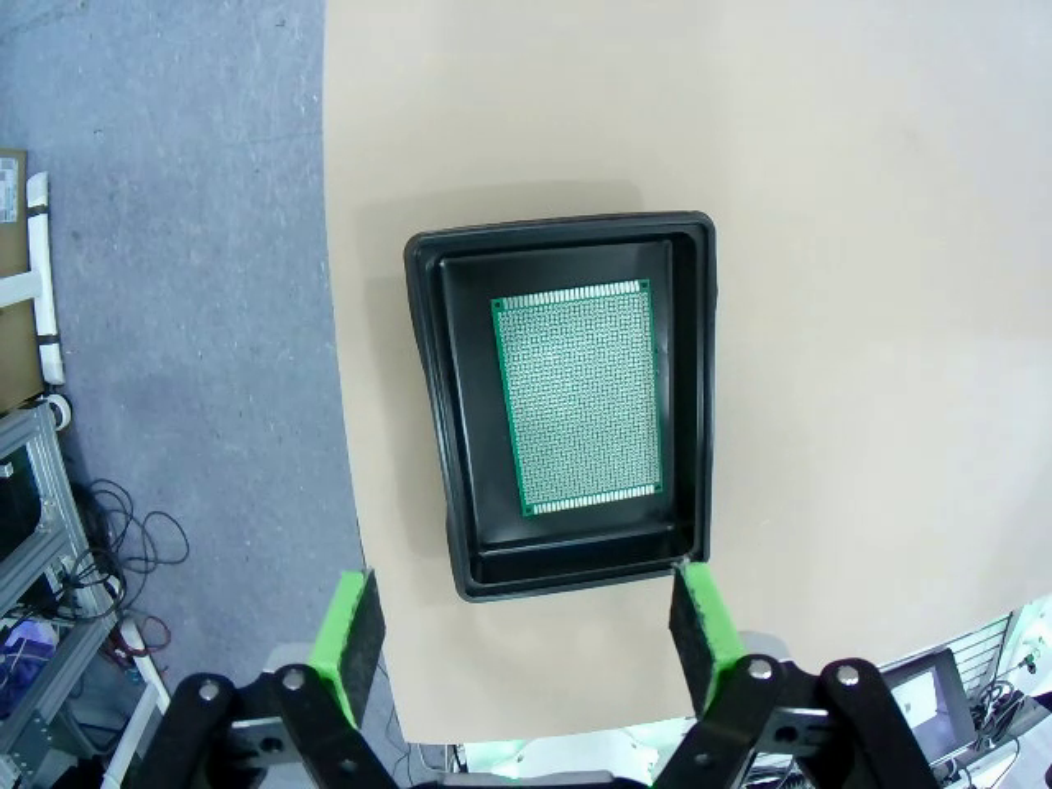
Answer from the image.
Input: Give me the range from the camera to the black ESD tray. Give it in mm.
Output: 262
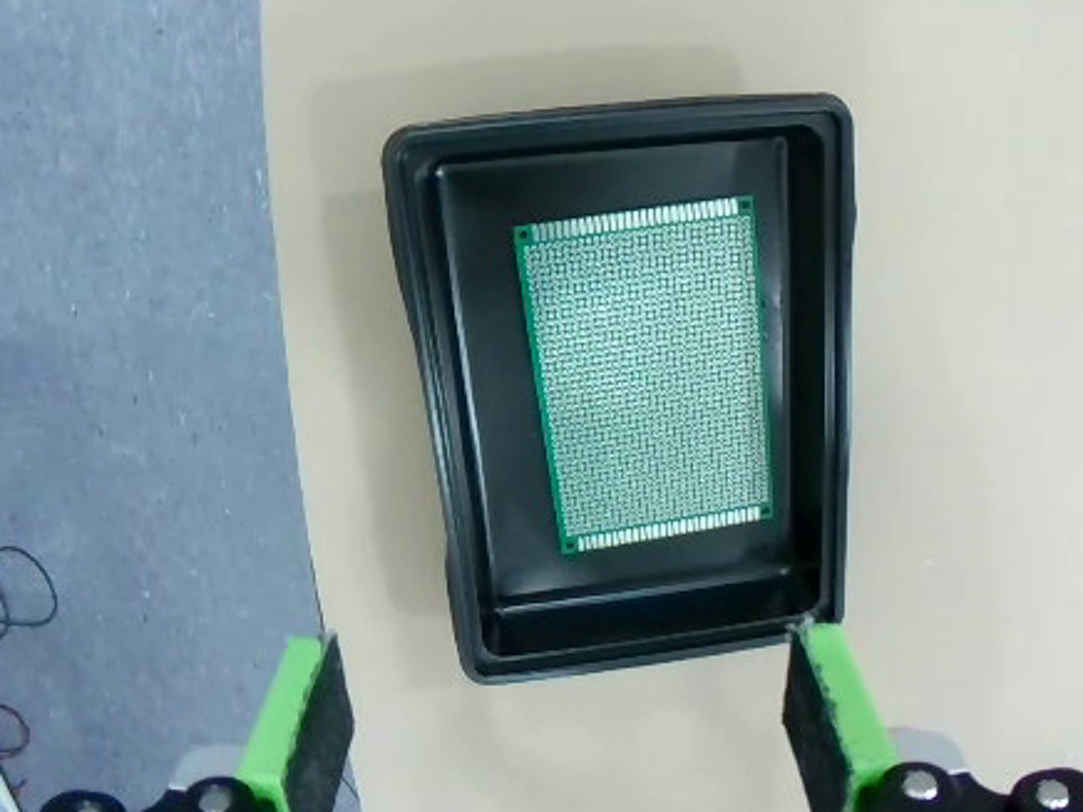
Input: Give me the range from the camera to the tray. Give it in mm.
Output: 272
